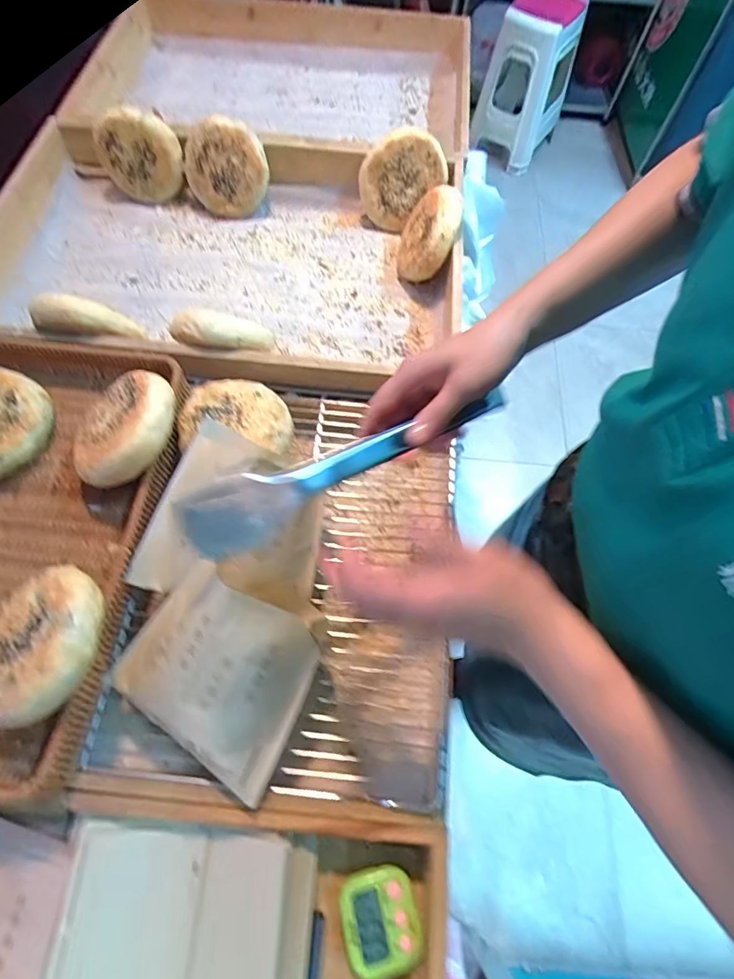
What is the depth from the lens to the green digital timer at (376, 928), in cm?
38.3
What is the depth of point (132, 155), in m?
0.706
